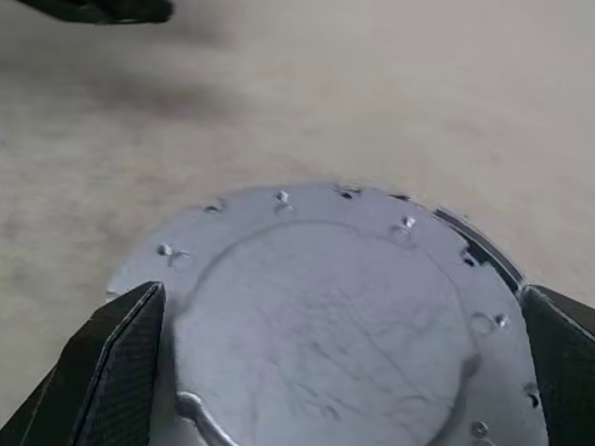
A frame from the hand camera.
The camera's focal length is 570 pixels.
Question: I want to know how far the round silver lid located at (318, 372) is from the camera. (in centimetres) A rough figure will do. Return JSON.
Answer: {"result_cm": 9}

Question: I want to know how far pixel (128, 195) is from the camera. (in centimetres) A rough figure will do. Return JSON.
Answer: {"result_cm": 16}

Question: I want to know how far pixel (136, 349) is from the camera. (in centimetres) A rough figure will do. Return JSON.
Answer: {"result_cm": 9}

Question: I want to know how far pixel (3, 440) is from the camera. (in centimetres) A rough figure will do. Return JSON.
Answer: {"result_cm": 7}

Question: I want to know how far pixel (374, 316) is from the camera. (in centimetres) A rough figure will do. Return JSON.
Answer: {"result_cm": 10}

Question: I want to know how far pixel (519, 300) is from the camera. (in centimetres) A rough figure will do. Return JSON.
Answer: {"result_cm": 11}

